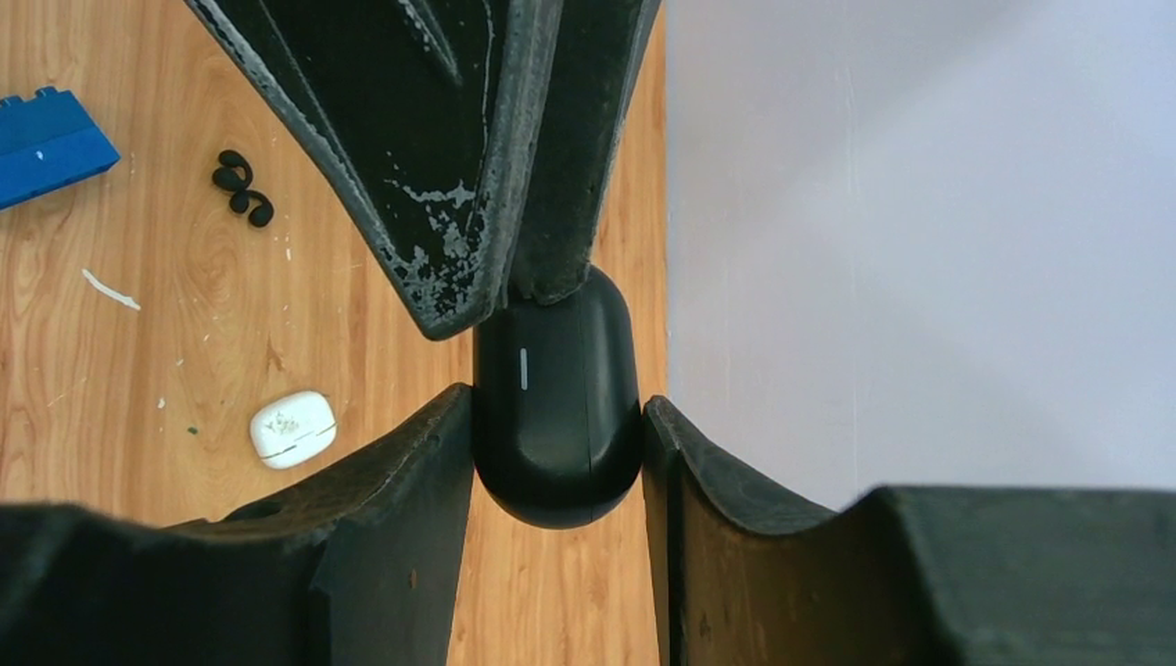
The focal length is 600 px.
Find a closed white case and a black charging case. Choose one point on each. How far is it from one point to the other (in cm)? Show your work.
Closed white case: pixel (291, 426), depth ≈ 39.7 cm
Black charging case: pixel (556, 418), depth ≈ 12.8 cm
Offset across the image ≈ 19.4 cm
Depth offset = 39.7 - 12.8 = 26.9 cm
Straight-line distance = sqrt(offset across the image^2 + depth offset^2) = sqrt(19.4^2 + 26.9^2) = 33.2 cm
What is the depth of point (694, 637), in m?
0.081
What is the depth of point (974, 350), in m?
0.572
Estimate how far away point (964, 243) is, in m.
0.579
